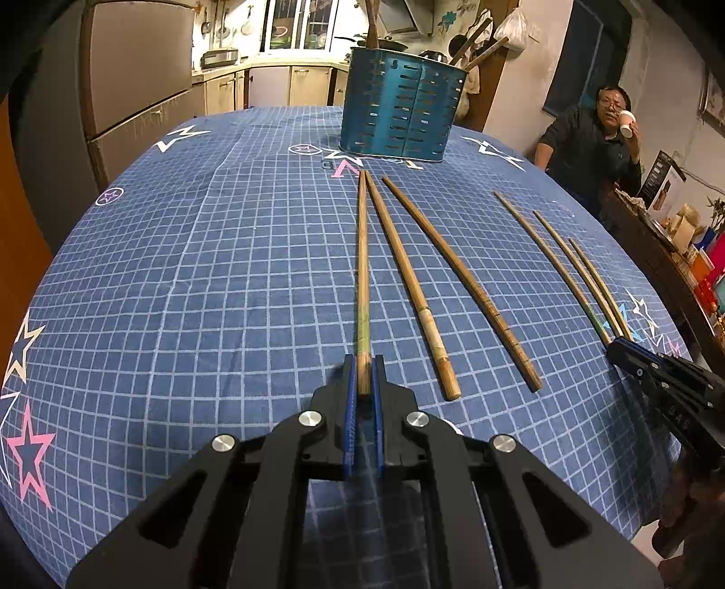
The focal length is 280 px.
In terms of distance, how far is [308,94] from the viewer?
84.04 inches

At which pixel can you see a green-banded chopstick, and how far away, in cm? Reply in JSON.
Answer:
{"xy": [363, 271], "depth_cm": 16.9}

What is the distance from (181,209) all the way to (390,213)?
185 mm

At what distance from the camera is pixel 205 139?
32.0 centimetres

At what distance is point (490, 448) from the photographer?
64mm

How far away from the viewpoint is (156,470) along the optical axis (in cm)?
7.8

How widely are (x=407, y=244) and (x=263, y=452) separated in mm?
169

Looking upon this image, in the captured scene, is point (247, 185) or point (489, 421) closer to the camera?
point (489, 421)

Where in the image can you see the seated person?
(594, 135)

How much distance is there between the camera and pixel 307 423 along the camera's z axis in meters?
0.076

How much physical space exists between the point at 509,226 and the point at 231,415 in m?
0.284

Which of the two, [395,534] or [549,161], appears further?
[549,161]

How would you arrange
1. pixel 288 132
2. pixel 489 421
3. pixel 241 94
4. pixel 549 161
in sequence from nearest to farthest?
pixel 489 421, pixel 288 132, pixel 549 161, pixel 241 94

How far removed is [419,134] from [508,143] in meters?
1.320

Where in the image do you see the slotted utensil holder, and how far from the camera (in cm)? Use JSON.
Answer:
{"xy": [399, 108], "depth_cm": 26.9}

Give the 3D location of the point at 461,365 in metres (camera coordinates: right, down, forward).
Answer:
(0.051, 0.035, 0.138)

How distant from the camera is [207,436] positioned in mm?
96

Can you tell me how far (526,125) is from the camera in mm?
1110

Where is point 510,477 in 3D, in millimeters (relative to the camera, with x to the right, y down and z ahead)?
(37, 45, 52)

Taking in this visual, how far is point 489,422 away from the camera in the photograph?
118 millimetres

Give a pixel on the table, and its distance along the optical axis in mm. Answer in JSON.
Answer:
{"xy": [190, 281], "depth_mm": 148}
